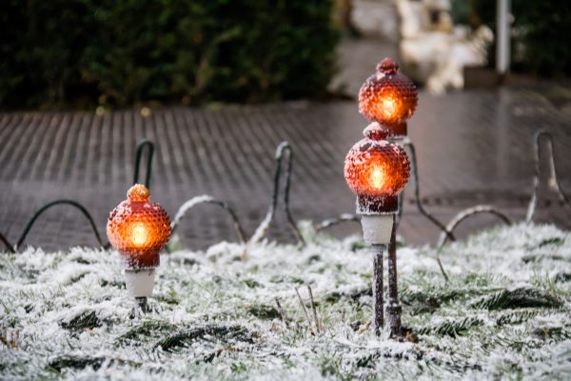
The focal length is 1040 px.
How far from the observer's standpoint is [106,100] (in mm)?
14414

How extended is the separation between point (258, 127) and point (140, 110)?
188 centimetres

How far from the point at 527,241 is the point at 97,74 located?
9.58m

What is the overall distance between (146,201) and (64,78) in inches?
420

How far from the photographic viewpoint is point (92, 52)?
1404 centimetres

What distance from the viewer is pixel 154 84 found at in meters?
14.6

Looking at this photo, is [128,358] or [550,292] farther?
[550,292]

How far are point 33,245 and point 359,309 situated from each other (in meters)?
3.23

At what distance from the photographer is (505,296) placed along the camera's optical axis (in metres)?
4.17

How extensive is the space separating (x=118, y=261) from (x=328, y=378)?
6.39 ft

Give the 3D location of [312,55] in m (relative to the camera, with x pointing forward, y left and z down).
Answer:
(15.44, -0.40, -2.01)

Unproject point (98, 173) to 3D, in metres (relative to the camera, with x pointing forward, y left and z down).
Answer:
(10.30, 1.86, -0.17)

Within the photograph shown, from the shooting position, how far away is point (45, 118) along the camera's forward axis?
13.2 metres

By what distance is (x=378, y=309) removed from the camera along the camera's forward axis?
3865mm

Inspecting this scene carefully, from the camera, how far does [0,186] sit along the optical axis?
31.8 ft

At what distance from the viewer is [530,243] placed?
5523 millimetres

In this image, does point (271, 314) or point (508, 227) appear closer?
point (271, 314)

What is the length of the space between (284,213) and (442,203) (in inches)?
55.6

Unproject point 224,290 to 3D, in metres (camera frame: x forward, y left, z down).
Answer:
(4.55, 0.27, 0.44)

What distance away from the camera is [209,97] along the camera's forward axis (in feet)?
48.6

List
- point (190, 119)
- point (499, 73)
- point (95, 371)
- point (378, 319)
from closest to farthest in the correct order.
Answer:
point (95, 371)
point (378, 319)
point (190, 119)
point (499, 73)

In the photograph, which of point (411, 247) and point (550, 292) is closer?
point (550, 292)

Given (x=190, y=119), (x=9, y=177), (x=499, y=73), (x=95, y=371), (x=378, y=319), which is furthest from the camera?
(x=499, y=73)
